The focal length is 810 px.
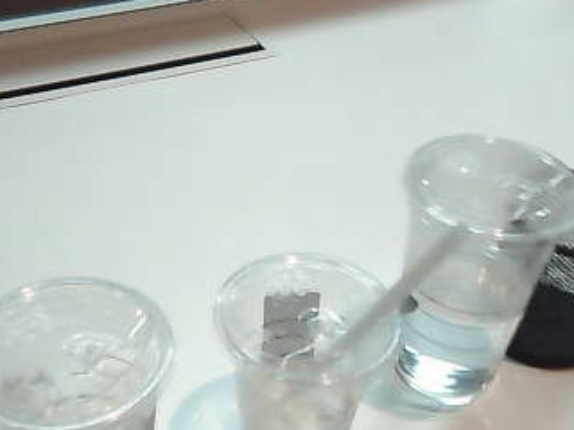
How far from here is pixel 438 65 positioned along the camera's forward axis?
2.893 ft

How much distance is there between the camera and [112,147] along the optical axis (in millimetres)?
714

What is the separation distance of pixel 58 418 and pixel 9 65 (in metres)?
0.577

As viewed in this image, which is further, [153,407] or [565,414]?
[565,414]

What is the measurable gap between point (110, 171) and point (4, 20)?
31.3cm

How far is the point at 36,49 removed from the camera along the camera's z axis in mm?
852

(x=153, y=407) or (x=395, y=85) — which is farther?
(x=395, y=85)

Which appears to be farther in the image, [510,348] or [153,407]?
[510,348]

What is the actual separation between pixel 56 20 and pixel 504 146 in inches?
23.73

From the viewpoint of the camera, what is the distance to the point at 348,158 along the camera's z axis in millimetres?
726

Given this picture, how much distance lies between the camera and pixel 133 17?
3.049ft

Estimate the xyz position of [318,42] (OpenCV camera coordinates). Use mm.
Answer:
(34, -187, 908)

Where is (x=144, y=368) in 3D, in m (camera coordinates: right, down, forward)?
(-0.063, 0.068, 0.354)

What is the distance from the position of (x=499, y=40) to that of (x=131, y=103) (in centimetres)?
42.2

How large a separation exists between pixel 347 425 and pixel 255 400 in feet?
0.183

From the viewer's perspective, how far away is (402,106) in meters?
0.806

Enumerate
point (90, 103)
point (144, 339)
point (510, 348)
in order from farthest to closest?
point (90, 103), point (510, 348), point (144, 339)

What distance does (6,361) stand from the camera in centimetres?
34.9

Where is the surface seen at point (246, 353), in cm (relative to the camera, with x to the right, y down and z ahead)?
(-1.9, 6.7, 38.5)

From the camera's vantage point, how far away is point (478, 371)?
492mm

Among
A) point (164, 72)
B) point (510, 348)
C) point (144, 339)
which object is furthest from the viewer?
point (164, 72)

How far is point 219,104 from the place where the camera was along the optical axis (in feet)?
2.581

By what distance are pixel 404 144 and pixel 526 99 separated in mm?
161
